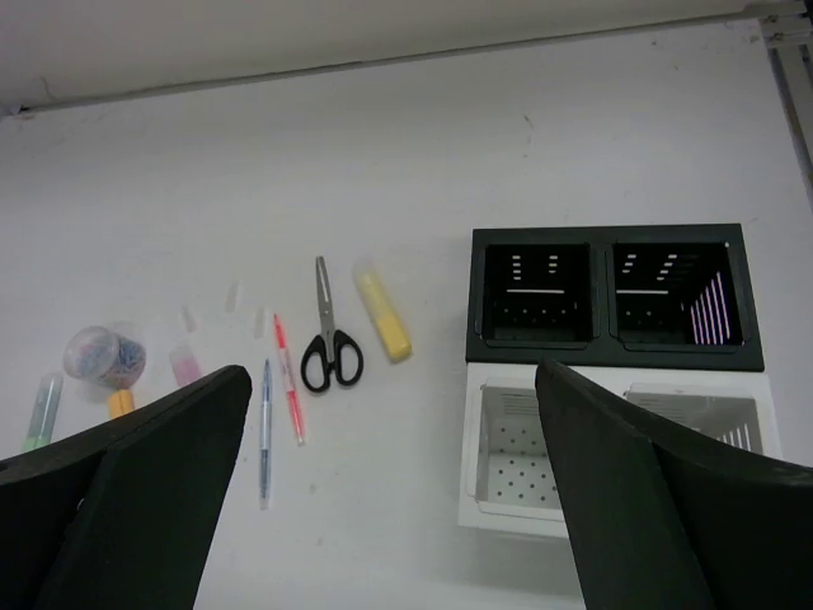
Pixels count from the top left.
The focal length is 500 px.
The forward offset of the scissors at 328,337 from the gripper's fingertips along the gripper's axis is 23.0 cm.
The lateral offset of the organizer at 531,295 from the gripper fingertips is 11.7 cm to the right.
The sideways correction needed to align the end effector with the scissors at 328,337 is 7.7 cm to the left.
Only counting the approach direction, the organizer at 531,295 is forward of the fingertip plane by 21.9 cm.
